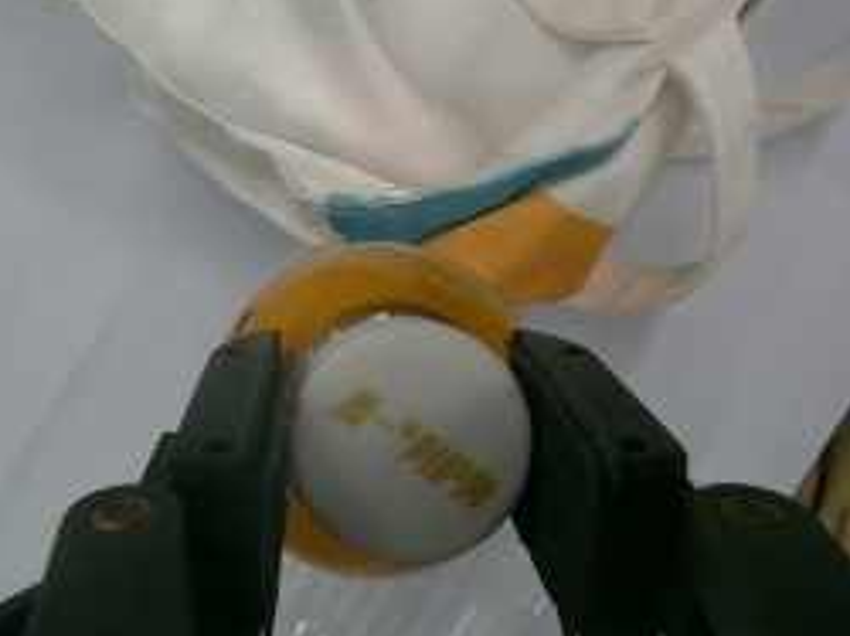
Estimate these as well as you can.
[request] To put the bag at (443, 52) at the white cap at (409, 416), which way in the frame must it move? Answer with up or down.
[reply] Down
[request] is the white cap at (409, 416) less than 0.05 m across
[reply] Yes
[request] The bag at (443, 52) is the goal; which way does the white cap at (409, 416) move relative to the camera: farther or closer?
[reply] Farther
